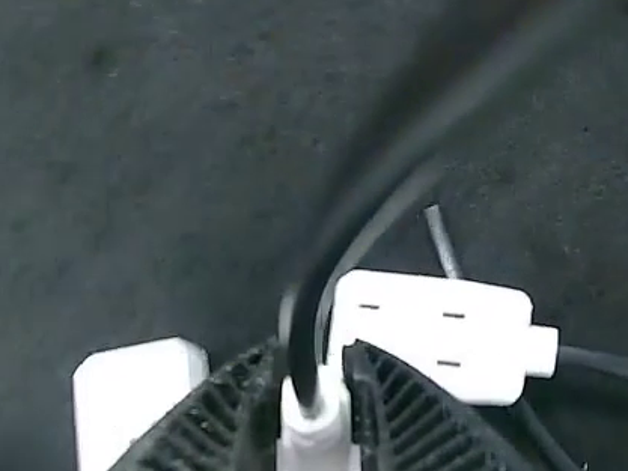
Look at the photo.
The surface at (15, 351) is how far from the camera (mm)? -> 212 mm
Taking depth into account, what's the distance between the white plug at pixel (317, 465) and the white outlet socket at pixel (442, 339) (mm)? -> 55 mm
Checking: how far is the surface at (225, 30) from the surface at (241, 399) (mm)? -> 150 mm
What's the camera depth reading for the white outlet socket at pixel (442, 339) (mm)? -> 164 mm
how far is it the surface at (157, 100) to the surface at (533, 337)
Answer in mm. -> 138 mm
